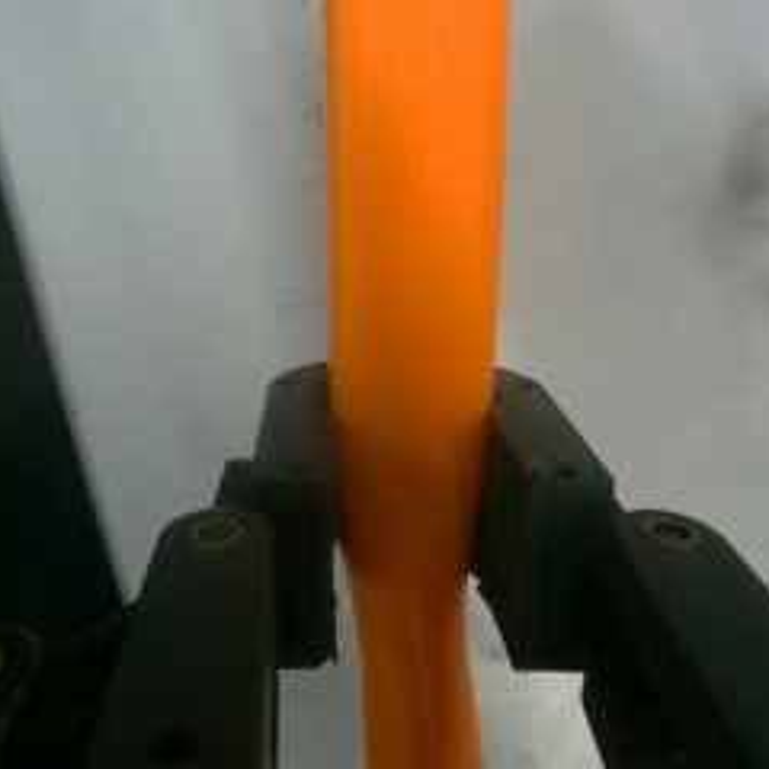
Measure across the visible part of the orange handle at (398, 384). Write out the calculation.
Physical size ≈ 2.0 cm
Edges: (334, 384), (491, 384)
Apparent size = 491 - 334 = 157 px
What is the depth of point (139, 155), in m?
0.205
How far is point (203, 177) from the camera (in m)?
0.200
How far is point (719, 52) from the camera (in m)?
0.177
